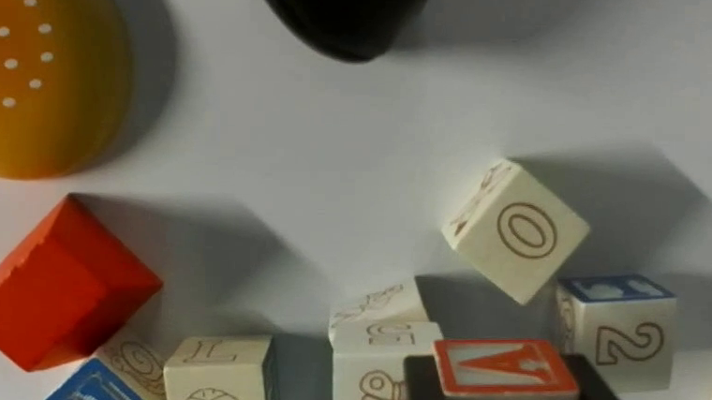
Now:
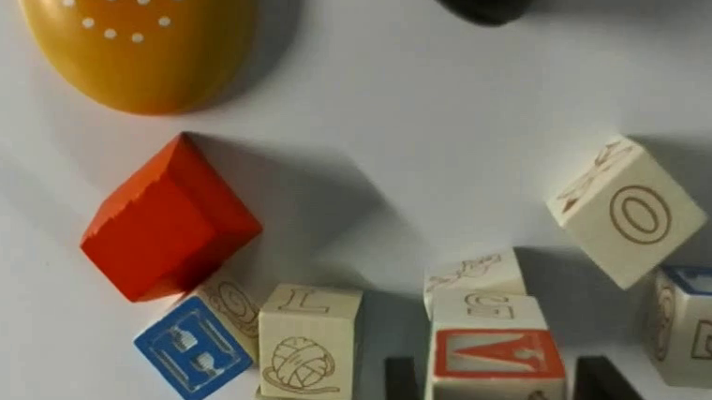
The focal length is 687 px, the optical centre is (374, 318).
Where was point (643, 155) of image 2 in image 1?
[521, 173]
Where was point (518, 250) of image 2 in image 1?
[419, 278]
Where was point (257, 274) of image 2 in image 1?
[161, 330]
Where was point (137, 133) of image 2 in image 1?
[21, 200]
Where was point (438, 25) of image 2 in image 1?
[314, 68]
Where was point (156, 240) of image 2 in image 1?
[46, 304]
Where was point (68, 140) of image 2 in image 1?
out of view
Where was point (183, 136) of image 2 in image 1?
[69, 197]
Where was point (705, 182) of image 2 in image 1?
[588, 195]
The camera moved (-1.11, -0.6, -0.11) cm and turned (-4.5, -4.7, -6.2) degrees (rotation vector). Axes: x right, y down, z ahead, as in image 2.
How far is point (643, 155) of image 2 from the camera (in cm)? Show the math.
Same point in image 1: (521, 173)
Lens distortion: small
Corrected for the turn = (521, 173) rotated by (4.5, 4.7, 6.2) degrees = (603, 132)
Parallax in x = 603 - 643 = -40 px
Pixels from centre = 603 - 374 = 229 px
Depth = (focal length * move right - pixels from centre * move ahead) / parallax = (687 * (-1.11) - 229 * (-0.11)) / (-40) = (-762.57 - (-25.19)) / (-40) = -737.38 / (-40) = 18.4 cm
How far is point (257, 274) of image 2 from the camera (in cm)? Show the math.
Same point in image 1: (161, 330)
Lens distortion: small
Corrected for the turn = (161, 330) rotated by (4.5, 4.7, 6.2) degrees = (224, 257)
Parallax in x = 224 - 257 = -33 px
Pixels from centre = 224 - 374 = -150 px
Depth = (focal length * move right - pixels from centre * move ahead) / parallax = (687 * (-1.11) - (-150) * (-0.11)) / (-33) = (-762.57 - 16.5) / (-33) = -779.07 / (-33) = 23.6 cm
